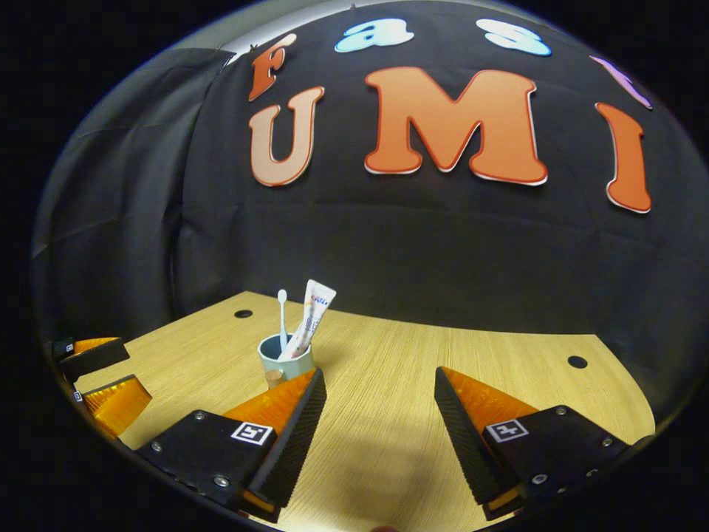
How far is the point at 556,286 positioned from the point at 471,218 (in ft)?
0.74

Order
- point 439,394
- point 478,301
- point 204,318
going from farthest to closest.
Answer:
point 204,318, point 478,301, point 439,394

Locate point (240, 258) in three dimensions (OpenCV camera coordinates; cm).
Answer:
(-33.7, -2.8, 63.9)

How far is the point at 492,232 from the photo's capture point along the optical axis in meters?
0.35

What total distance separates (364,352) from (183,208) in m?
0.80

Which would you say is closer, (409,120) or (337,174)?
(409,120)

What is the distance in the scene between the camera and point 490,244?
357mm

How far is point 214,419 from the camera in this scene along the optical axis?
0.214 feet

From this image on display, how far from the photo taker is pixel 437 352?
1.364 ft

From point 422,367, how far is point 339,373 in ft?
0.49

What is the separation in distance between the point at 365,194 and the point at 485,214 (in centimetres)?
22.0

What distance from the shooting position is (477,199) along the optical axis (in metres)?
0.34

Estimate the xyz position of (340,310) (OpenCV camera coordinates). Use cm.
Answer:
(-3.4, 12.1, 55.6)

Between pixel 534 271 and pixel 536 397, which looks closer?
pixel 536 397

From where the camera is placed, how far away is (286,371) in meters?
0.28

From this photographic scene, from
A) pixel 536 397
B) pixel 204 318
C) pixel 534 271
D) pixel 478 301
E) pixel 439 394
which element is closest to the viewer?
pixel 439 394

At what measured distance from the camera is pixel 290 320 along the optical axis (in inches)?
22.60

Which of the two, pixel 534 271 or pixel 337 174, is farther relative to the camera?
pixel 337 174

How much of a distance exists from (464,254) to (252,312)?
56.2 cm

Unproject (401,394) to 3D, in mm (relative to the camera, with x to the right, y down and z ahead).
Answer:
(68, 222, 307)

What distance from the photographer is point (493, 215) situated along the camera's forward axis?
0.34 meters

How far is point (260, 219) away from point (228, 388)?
1.441ft

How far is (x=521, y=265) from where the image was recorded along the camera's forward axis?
1.121 ft
